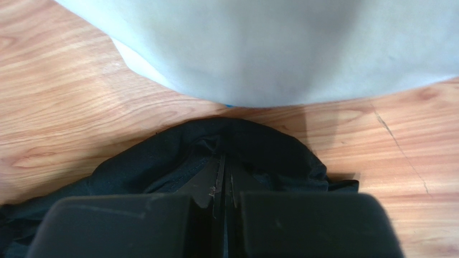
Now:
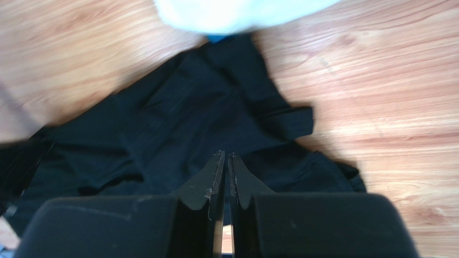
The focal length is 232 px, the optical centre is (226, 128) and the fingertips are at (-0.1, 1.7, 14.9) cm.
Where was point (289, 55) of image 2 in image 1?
[334, 111]
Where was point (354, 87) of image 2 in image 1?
[414, 147]
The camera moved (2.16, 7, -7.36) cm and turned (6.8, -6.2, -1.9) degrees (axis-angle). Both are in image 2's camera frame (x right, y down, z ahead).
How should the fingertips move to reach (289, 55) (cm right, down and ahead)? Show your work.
Match in image 1: (334, 111)
Lens distortion: small
Without the rotation = (334, 111) rotated by (-6.8, 6.2, 1.9) degrees = (366, 143)
Parallax in y = 143 - 55 = 88 px
Pixels from centre = 143 - 128 = 15 px
Depth = (focal length * move down - pixels from centre * move ahead) / parallax = (232 * 7 - 15 * (-7.36)) / 88 = (1624 - (-110.4)) / 88 = 1734.4 / 88 = 19.7 cm
Right of the camera = (x - centre x) * depth / focal length = (289 - 226) * 19.7 / 232 = 5.3 cm
Down from the camera = (y - centre y) * depth / focal length = (55 - 128) * 19.7 / 232 = -6.2 cm
From the fingertips = (right, down, depth) - fingertips = (5.3, -6.2, 19.7) - (-0.1, 1.7, 14.9) = (5.4, -7.9, 4.8) cm
Would closing now pinch that exact spot? no
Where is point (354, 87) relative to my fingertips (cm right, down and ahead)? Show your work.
Match in image 1: (414, 147)
Lens distortion: small
Without the rotation = (414, 147) rotated by (-6.8, 6.2, 1.9) degrees = (463, 186)
Parallax in x = 463 - 354 = 109 px
Pixels from centre = 463 - 226 = 237 px
Depth = (focal length * move right - pixels from centre * move ahead) / parallax = (232 * 2.16 - 237 * (-7.36)) / 109 = (501.12 - (-1744.32)) / 109 = 2245.44 / 109 = 20.6 cm
Right of the camera = (x - centre x) * depth / focal length = (354 - 226) * 20.6 / 232 = 11.4 cm
Down from the camera = (y - centre y) * depth / focal length = (87 - 128) * 20.6 / 232 = -3.6 cm
From the fingertips = (right, down, depth) - fingertips = (11.4, -3.6, 20.6) - (-0.1, 1.7, 14.9) = (11.5, -5.3, 5.7) cm
Would closing now pinch that exact spot? no
